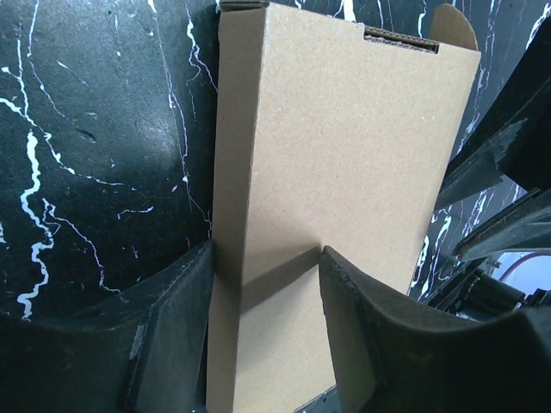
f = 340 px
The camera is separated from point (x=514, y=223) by 17.3 centimetres.
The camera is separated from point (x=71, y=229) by 11.2 centimetres.
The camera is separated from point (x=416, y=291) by 35.0 centimetres.
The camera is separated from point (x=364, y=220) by 16.1 centimetres.
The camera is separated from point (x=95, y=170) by 11.0 centimetres.
